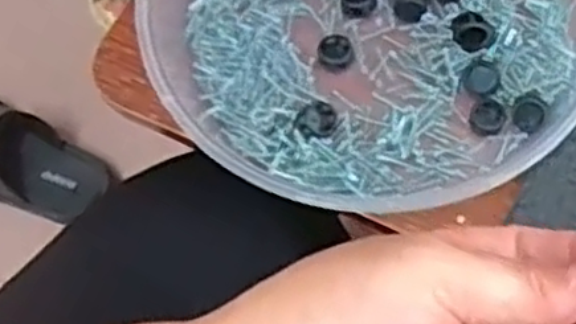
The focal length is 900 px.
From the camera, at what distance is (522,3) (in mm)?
458

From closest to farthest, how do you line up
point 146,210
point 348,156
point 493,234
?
point 493,234 < point 348,156 < point 146,210

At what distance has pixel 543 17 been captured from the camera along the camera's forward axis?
45.1 cm

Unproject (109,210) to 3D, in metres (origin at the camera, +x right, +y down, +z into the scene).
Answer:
(-0.092, 0.025, 0.486)

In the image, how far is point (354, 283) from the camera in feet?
0.793

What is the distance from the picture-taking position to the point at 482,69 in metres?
0.442

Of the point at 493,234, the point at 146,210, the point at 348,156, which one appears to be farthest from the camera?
the point at 146,210

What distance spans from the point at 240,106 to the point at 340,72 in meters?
0.054

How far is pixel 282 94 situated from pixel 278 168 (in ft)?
0.155

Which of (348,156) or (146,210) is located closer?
(348,156)

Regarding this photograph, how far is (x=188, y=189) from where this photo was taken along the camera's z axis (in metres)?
0.493

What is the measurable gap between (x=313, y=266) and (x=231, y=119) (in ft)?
0.656

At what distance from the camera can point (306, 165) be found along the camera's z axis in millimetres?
426

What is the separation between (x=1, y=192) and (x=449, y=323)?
84.9cm

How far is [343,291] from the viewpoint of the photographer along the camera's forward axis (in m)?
0.241

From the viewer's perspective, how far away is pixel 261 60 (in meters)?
0.458

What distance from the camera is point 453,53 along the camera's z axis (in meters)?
0.447

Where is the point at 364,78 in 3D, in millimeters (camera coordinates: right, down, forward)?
(39, -42, 451)

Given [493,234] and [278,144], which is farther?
[278,144]

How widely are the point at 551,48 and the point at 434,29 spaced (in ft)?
0.198

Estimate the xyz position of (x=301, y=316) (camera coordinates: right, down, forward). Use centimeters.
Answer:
(0.4, 4.0, 23.8)

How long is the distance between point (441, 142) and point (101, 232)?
7.19 inches
